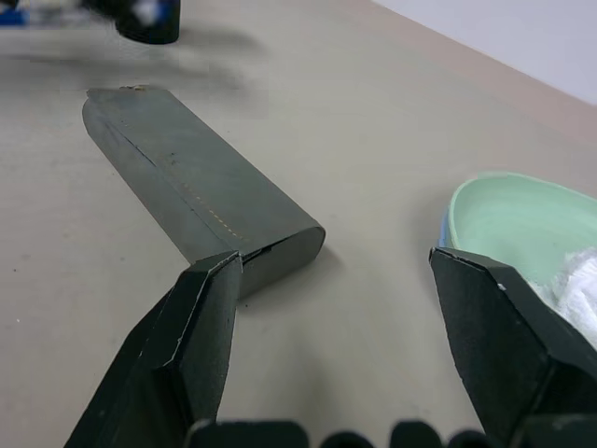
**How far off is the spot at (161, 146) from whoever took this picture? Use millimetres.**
184 millimetres

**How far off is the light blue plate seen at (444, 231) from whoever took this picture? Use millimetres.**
187 millimetres

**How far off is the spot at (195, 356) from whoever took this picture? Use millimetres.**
67 millimetres

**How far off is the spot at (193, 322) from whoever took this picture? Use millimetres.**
67 millimetres

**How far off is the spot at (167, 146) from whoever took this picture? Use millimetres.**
185 millimetres

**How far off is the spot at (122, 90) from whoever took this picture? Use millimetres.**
217 millimetres

